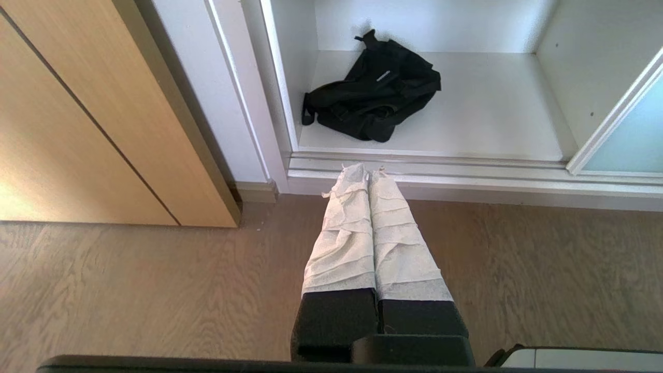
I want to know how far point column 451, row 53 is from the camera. Approx. 1181mm.
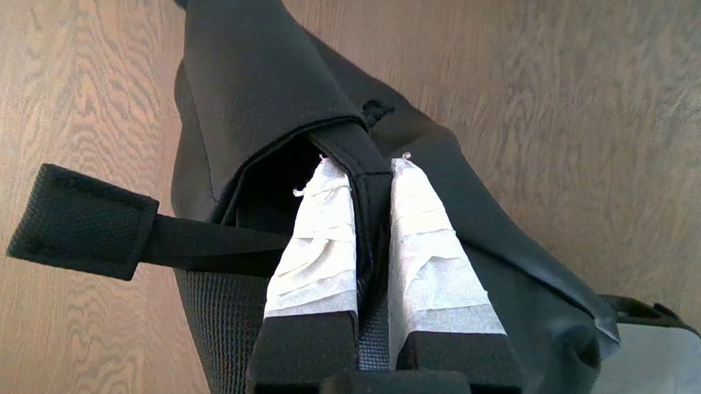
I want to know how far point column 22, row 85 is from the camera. Approx. 607mm.
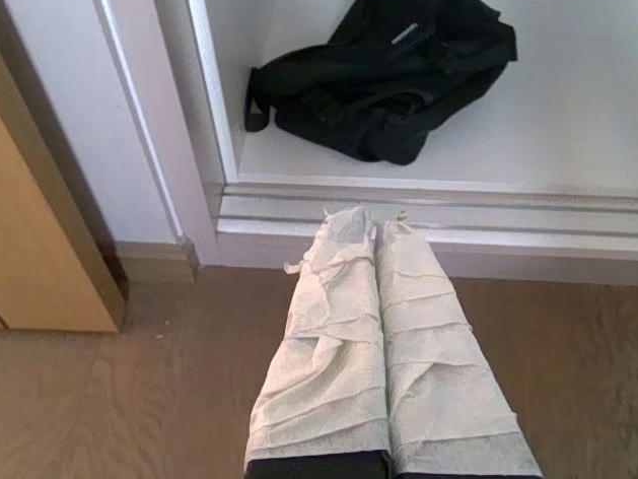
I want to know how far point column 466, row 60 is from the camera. Approx. 947mm.
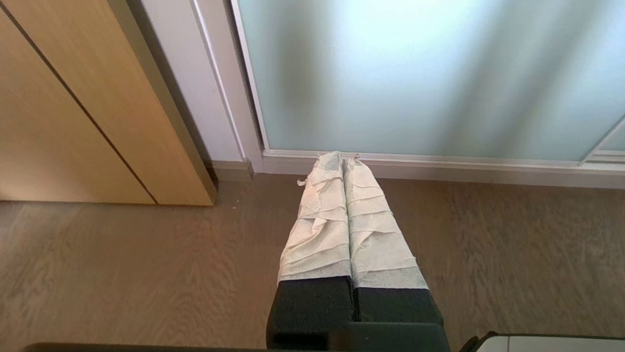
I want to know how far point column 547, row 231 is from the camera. Approx. 834mm.
